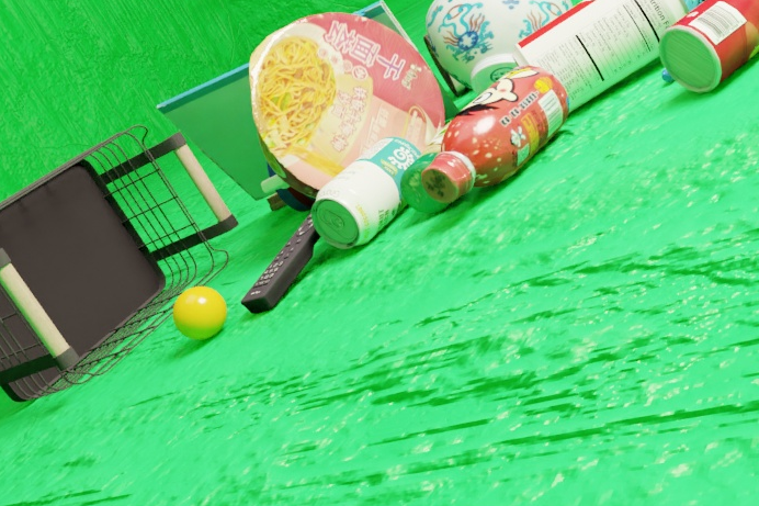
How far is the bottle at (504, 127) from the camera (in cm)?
73.3
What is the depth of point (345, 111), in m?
0.880
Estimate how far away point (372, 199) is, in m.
0.773
